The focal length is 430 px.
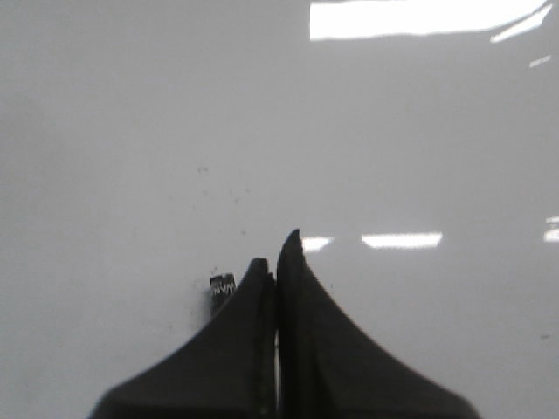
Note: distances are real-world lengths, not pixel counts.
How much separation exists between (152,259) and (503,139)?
33.1 centimetres

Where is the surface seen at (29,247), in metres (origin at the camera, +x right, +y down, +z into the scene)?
(-0.216, 0.049, 0.372)

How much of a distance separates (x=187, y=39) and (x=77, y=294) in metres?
0.25

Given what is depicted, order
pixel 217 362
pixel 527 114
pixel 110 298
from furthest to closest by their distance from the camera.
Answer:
pixel 527 114, pixel 110 298, pixel 217 362

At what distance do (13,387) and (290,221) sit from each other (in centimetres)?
26.5

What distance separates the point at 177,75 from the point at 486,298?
338mm

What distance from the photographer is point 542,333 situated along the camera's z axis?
1.200 feet

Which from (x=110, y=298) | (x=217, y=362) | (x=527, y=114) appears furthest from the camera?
(x=527, y=114)

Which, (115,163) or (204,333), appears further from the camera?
(115,163)

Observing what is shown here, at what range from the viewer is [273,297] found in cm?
11.2

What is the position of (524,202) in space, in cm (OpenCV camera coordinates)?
(21.7, 1.1, 38.3)

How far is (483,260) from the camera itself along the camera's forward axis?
0.38m

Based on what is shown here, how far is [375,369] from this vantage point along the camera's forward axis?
0.225ft

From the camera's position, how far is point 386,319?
0.37 meters

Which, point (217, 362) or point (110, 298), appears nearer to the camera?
point (217, 362)

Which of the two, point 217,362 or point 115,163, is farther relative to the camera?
point 115,163

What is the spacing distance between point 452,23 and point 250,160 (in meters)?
0.23

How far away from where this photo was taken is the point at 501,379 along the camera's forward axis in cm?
35.9

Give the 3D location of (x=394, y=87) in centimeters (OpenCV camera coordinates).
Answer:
(10.6, -9.5, 39.8)

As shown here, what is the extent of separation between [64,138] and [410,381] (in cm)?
39.4

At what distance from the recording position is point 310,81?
15.64 inches

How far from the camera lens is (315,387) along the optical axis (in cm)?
6.7

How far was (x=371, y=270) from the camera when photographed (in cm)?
37.2
